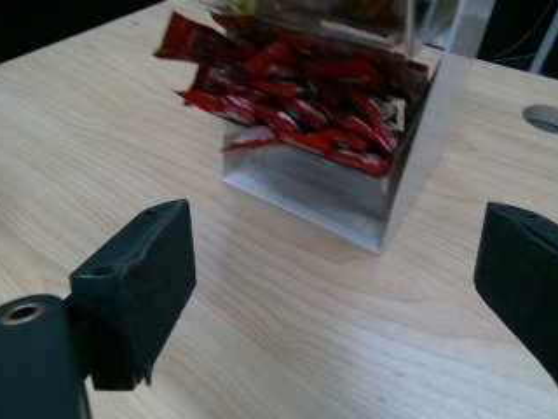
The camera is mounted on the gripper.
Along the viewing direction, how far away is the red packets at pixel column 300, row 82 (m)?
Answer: 0.197
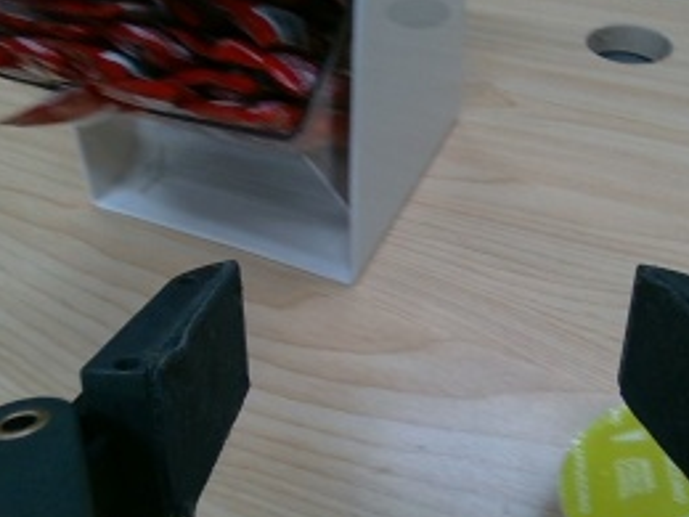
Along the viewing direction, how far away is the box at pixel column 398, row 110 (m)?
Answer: 0.224
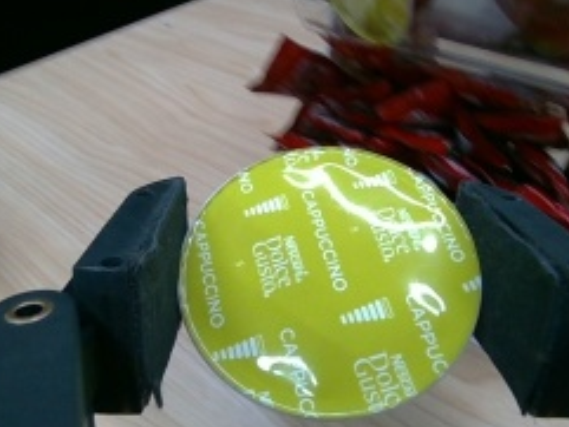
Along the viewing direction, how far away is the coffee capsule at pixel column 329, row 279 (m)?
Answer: 0.083
